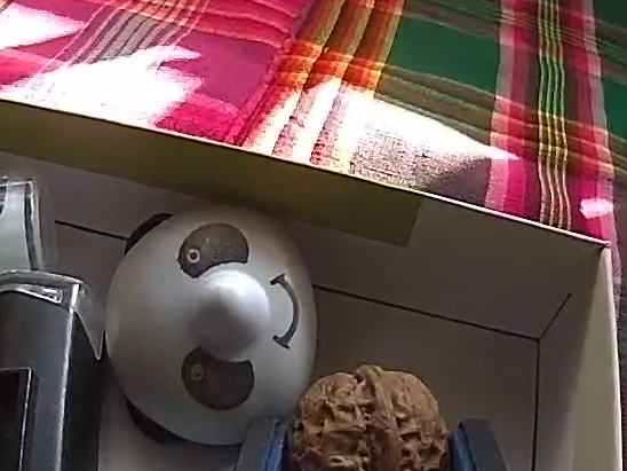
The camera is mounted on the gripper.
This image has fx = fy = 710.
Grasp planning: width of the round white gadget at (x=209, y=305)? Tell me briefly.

0.039 m or so.

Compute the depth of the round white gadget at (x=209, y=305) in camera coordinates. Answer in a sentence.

It's about 0.122 m away.

